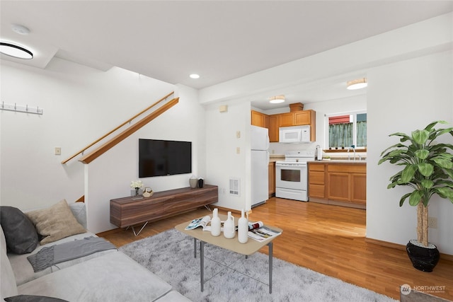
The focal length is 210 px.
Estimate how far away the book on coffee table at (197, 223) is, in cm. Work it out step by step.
Edge pixels: (185, 227), (210, 220)
Physical size ≈ 27.2 cm
Size in pixels = √((210 − 185)² + (227 − 220)²) = 26 px
Distance = focal length × physical size / size in pixels = 210 × 27.2 / 26 = 219.7 cm
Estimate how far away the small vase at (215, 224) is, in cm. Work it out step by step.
Edge pixels: (215, 208), (215, 236)
Physical size ≈ 25.7 cm
Size in pixels = 236 − 208 = 28 px
Distance = focal length × physical size / size in pixels = 210 × 25.7 / 28 = 192.8 cm
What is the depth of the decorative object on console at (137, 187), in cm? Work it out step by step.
Edge pixels: (136, 180), (136, 195)
Physical size ≈ 24.7 cm
Size in pixels = 195 − 180 = 15 px
Distance = focal length × physical size / size in pixels = 210 × 24.7 / 15 = 345.8 cm
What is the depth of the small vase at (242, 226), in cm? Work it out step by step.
Edge pixels: (243, 209), (243, 243)
Physical size ≈ 28.8 cm
Size in pixels = 243 − 209 = 34 px
Distance = focal length × physical size / size in pixels = 210 × 28.8 / 34 = 177.9 cm
